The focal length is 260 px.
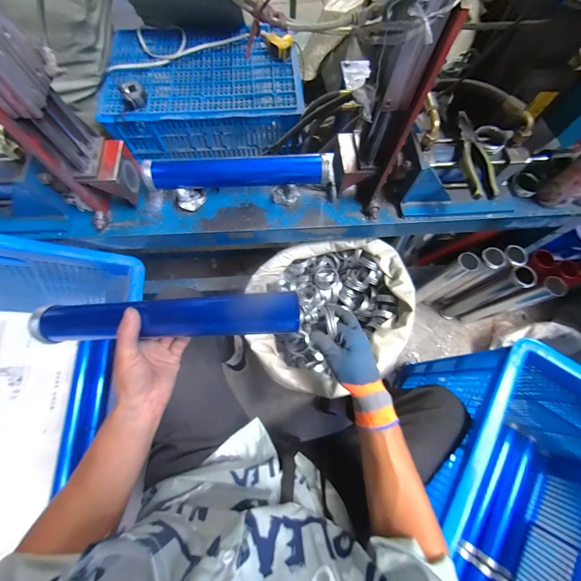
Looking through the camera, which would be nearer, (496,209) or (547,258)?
(496,209)

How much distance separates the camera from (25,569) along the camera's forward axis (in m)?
0.259

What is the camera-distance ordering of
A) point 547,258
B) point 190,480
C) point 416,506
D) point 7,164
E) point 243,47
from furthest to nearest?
point 243,47 → point 547,258 → point 7,164 → point 190,480 → point 416,506

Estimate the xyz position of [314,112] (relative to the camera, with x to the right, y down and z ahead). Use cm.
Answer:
(6.4, -47.4, 69.1)

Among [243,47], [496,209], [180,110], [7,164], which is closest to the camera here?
[7,164]

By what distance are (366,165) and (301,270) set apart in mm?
303

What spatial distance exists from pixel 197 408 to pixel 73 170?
463 millimetres

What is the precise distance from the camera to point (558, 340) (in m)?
0.868

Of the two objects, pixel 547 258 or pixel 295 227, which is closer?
pixel 295 227

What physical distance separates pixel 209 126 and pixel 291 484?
0.985 m

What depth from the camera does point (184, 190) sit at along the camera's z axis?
0.523 metres

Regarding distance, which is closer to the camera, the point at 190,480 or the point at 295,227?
the point at 190,480

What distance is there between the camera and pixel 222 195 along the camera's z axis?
56.4 centimetres

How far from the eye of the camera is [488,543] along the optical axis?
685mm

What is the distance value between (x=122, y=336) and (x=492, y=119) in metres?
0.852

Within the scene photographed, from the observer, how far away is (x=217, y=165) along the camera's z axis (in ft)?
1.791

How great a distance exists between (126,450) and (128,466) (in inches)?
0.81

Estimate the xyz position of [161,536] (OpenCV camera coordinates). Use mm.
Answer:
(-124, 236, 250)

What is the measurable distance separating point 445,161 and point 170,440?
715 mm

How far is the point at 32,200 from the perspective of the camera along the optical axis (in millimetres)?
481

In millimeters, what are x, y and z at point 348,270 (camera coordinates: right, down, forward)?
(157, -53, 699)

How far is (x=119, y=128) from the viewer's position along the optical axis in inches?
32.60

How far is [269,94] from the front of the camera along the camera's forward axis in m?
0.834
